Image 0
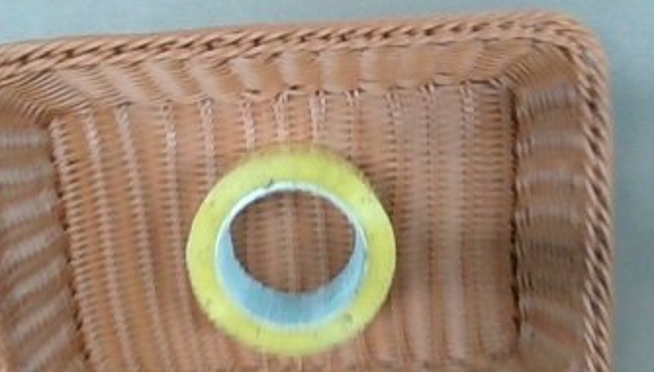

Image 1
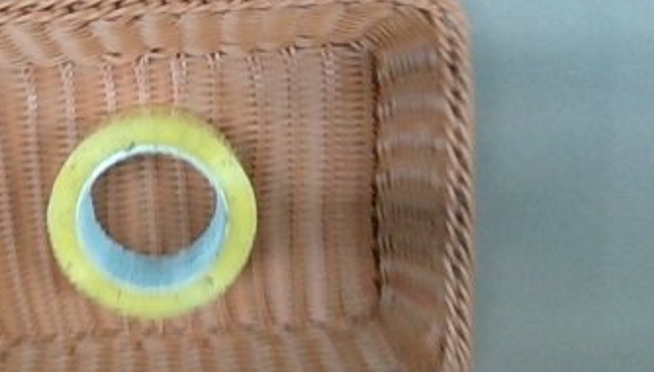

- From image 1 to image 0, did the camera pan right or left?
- Left.
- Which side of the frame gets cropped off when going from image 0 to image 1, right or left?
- Left.
